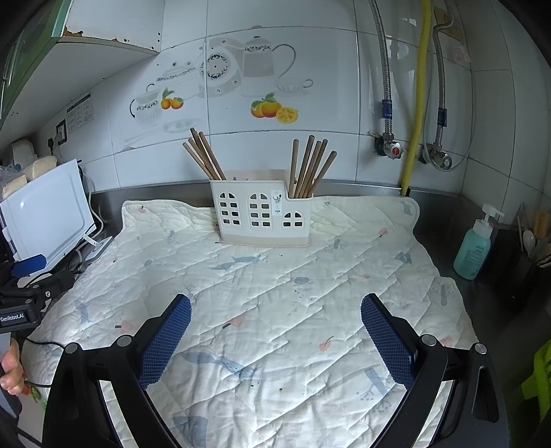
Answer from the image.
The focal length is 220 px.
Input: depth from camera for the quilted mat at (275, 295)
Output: Roughly 317 mm
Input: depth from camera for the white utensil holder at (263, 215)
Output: Roughly 407 mm
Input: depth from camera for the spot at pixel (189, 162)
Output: Roughly 483 mm
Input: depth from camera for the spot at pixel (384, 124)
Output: Roughly 393 mm
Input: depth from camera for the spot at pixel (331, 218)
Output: Roughly 466 mm
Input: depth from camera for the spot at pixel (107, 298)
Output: Roughly 288 mm
